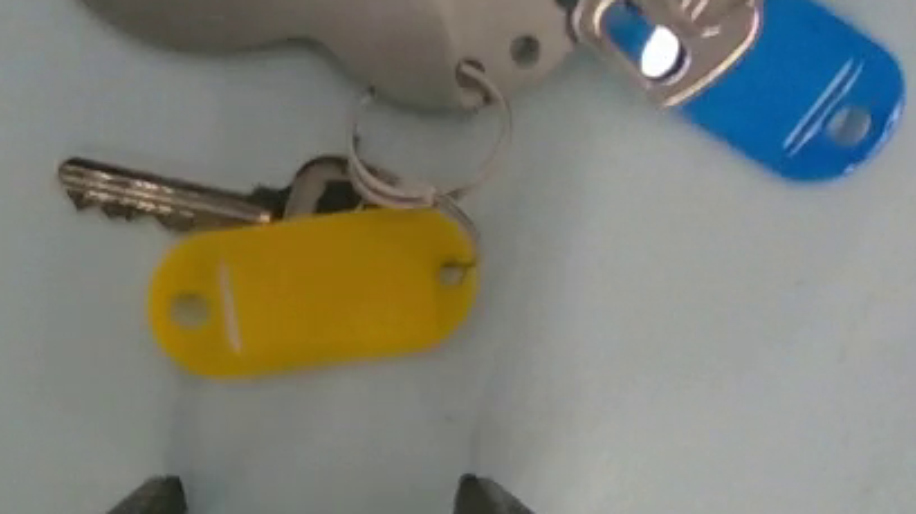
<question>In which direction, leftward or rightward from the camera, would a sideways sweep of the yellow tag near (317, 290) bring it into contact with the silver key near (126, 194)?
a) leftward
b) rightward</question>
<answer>a</answer>
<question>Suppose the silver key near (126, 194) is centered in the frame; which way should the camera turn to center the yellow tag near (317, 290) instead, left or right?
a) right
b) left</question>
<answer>a</answer>
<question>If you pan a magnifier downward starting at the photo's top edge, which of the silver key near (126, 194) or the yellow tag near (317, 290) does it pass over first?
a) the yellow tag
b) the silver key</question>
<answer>b</answer>
